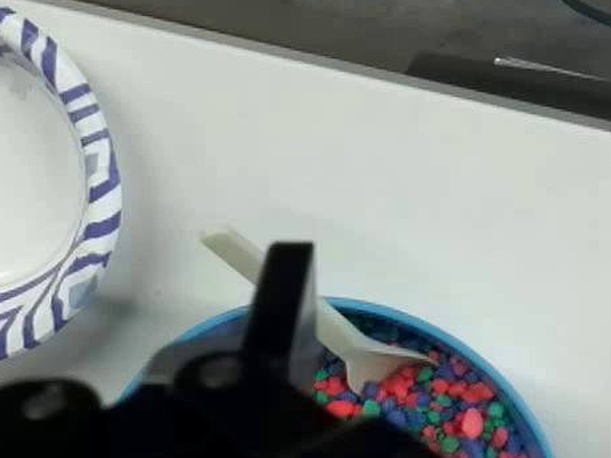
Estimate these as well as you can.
closer one (the surface at (472, 361), the surface at (478, 268)) ... the surface at (472, 361)
camera-to-surface at (567, 222) distance ... 38.4 cm
the surface at (1, 28) z distance from camera ... 36.9 cm
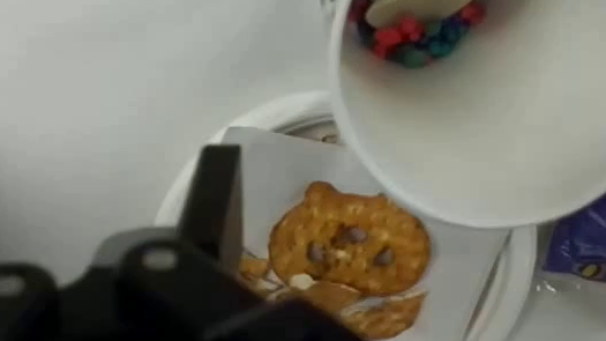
camera-to-surface at (227, 60) distance ... 30.3 cm
the surface at (171, 194) z distance from camera ... 31.4 cm
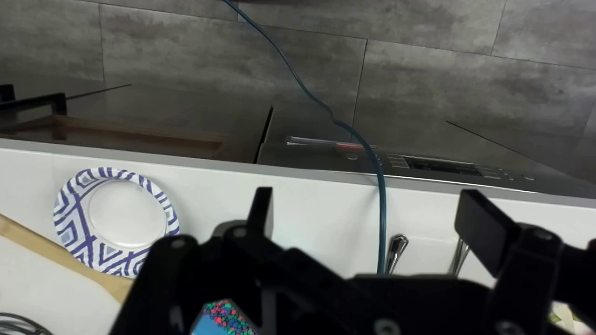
camera-to-surface at (56, 108) distance ... 65.5 cm
the surface at (55, 164) z distance from camera ... 43.2 cm
